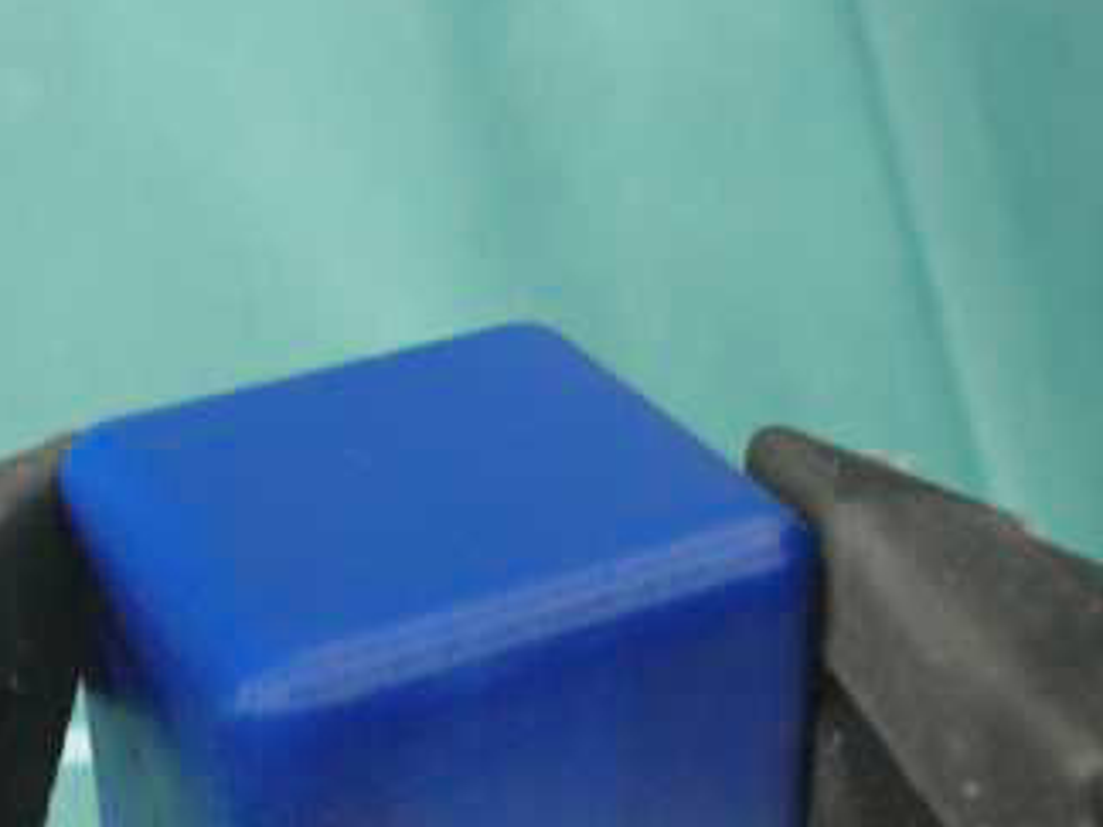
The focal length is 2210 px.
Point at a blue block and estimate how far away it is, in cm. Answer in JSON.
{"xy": [447, 706], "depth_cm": 11.8}
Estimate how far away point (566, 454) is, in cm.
13.5
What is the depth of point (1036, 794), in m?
0.091
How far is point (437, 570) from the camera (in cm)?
12.2
